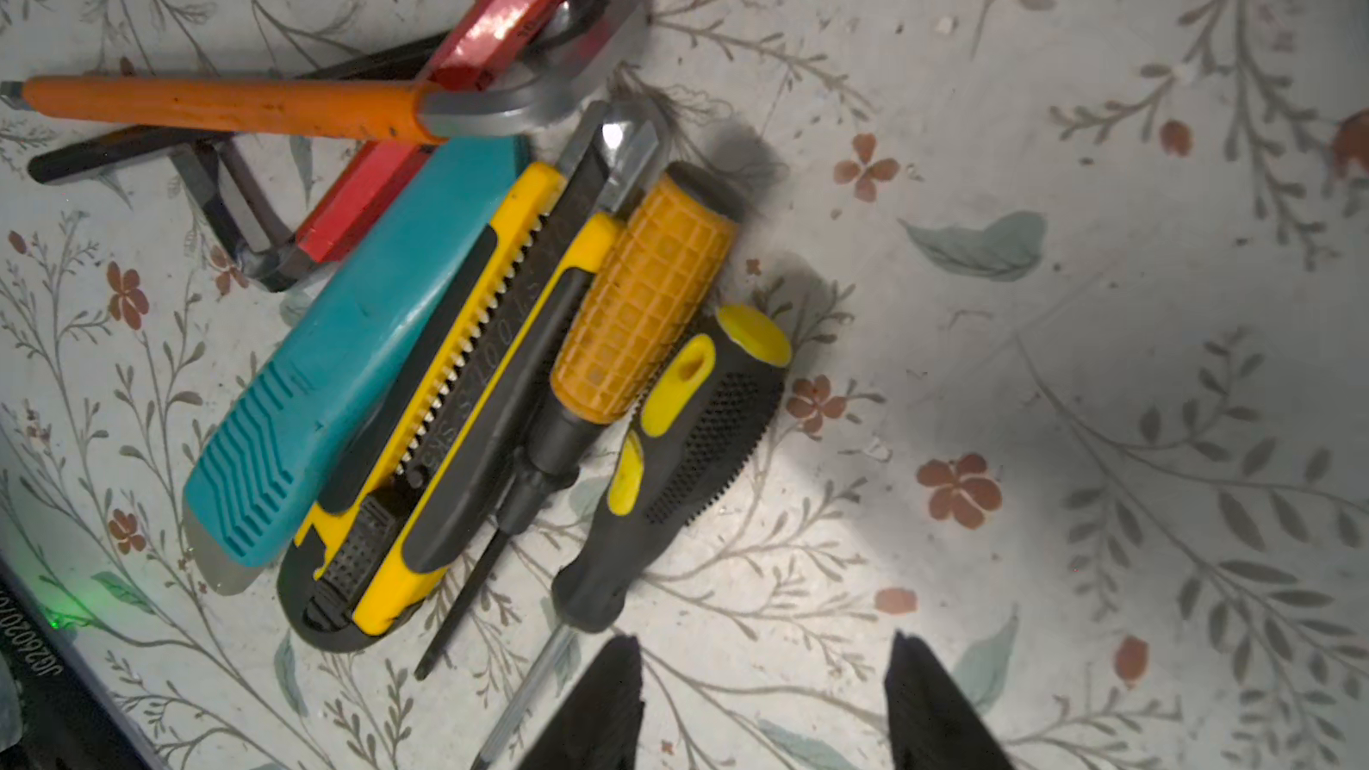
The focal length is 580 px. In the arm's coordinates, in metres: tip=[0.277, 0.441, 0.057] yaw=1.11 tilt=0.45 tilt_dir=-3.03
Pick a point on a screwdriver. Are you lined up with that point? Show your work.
Screwdriver: at (701, 421)
Spot straight below the gripper: (809, 546)
Error right in the picture ≈ -0.017 m
Error up in the picture ≈ 0.033 m
Picture right, in the arm's axes = (cos(yaw), sin(yaw)) = (cos(1.11), sin(1.11)) = (0.445, 0.896)
Picture up, in the arm's axes = (-sin(yaw), cos(yaw)) = (-0.896, 0.445)
Move = error right · picture right + error up · picture up = -0.017 · (0.445, 0.896) + 0.033 · (-0.896, 0.445) = (-0.037, -0.001) m
Goal = tip + move = (0.277, 0.441) + (-0.037, -0.001) = (0.240, 0.440) m
Distance to move = √((-0.037)² + (-0.001)²) = 0.037 m
Lined up (within 0.02 m)? 0.037 ≥ 0.02, so no
